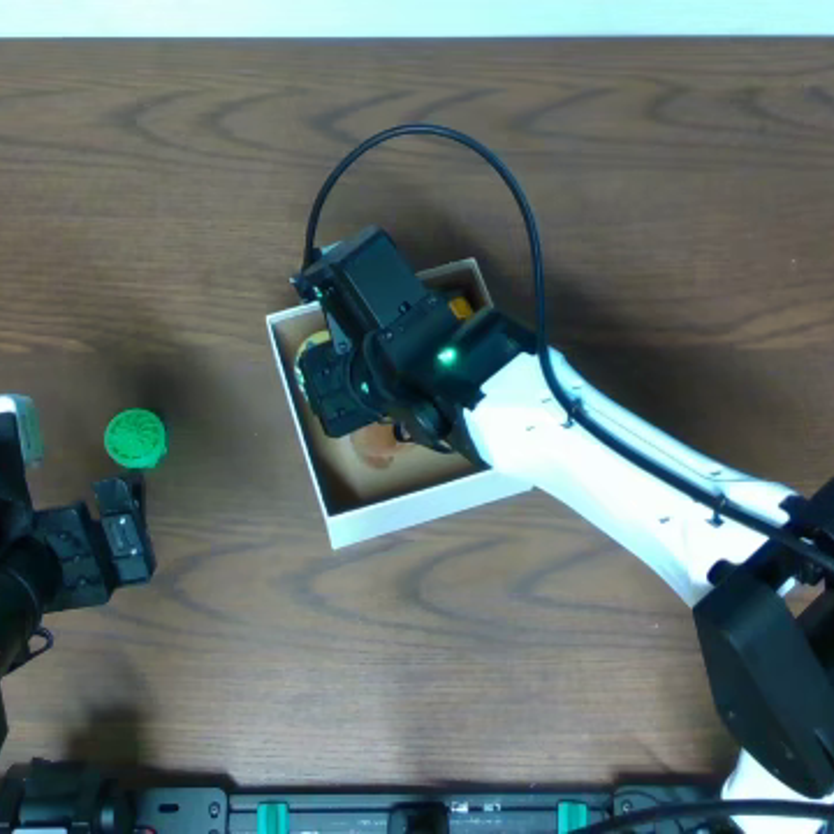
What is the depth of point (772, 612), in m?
0.444
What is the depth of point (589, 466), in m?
0.528
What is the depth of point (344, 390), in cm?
76.6
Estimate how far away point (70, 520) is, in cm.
58.7
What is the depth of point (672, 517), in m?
0.492
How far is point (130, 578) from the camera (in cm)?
62.4
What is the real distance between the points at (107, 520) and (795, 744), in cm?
37.6
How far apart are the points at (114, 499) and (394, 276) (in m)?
0.212
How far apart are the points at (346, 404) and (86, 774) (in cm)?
30.9
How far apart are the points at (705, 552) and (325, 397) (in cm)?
34.8
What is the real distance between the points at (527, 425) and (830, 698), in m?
0.193
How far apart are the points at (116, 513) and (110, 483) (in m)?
0.019
